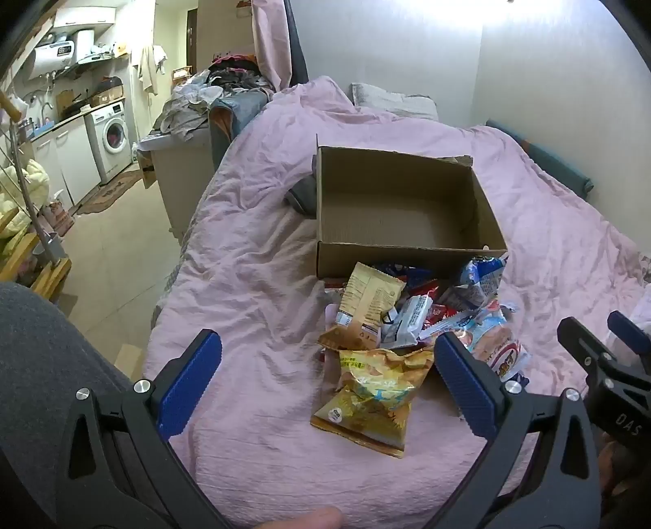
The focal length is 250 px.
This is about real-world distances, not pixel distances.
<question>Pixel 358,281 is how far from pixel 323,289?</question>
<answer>My estimate is 7.5cm.</answer>
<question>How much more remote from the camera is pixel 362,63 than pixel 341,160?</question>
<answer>Pixel 362,63 is 92.3cm farther back.</answer>
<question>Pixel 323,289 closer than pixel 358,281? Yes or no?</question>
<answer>No</answer>
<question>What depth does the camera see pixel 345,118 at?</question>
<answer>It's roughly 99.1cm from the lens.</answer>
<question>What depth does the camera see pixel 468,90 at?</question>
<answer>Approximately 138.9cm.</answer>
